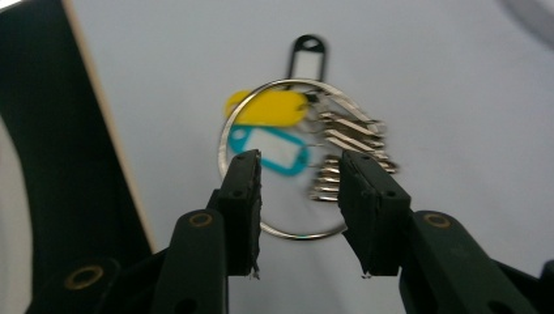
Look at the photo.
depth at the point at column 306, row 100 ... 0.159 meters
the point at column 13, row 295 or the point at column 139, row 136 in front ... the point at column 139, row 136
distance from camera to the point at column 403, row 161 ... 0.157 meters
